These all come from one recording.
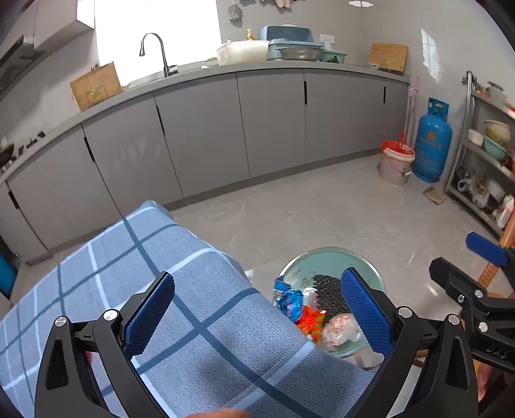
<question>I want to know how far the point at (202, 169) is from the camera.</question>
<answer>113.2cm</answer>
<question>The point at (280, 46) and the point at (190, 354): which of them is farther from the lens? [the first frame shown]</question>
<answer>The point at (280, 46)</answer>
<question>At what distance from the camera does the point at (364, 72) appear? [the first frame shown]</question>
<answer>106.5cm</answer>
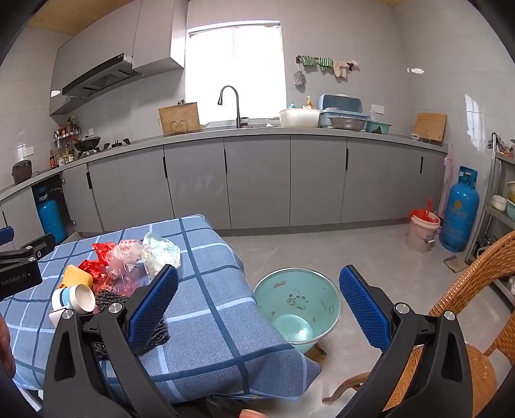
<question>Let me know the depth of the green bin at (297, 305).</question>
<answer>57.7cm</answer>
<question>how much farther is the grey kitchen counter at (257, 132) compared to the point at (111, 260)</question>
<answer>86.5cm</answer>
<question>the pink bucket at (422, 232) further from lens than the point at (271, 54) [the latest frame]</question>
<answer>No</answer>
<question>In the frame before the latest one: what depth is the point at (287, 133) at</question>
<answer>119.3cm</answer>
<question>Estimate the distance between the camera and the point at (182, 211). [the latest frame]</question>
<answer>139.7cm</answer>
